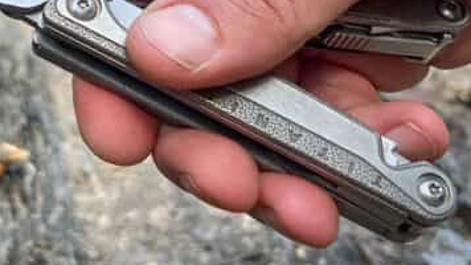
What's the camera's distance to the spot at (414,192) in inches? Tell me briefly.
About 12.6 inches.
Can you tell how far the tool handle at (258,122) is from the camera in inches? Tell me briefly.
It's 12.8 inches away.
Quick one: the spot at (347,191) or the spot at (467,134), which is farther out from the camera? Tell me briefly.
It would be the spot at (467,134).
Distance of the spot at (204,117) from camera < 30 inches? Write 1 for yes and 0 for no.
1
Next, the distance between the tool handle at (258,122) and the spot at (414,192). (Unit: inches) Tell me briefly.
That's roughly 1.4 inches.
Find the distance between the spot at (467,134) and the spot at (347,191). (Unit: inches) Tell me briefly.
About 10.5 inches.
